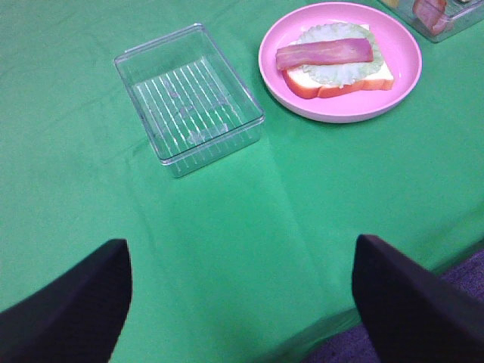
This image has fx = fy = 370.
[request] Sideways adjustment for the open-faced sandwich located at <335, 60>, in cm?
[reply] Probably 13.1 centimetres to the right.
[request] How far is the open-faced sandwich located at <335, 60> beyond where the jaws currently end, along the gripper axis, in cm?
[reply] 40.8 centimetres from the fingertips.
